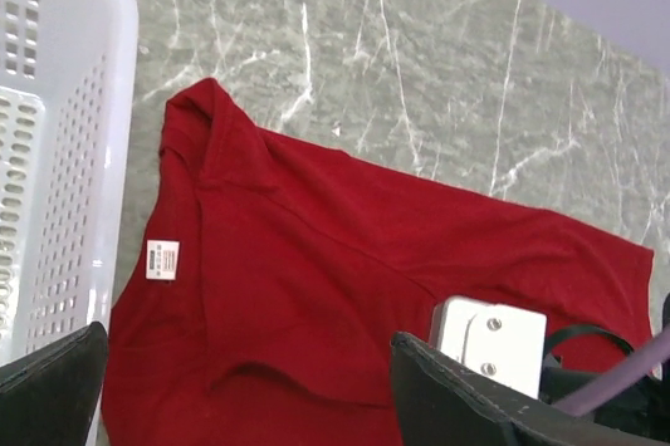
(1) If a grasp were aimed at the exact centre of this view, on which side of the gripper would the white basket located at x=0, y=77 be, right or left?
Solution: left
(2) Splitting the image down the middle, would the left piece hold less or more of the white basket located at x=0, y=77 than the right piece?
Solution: more
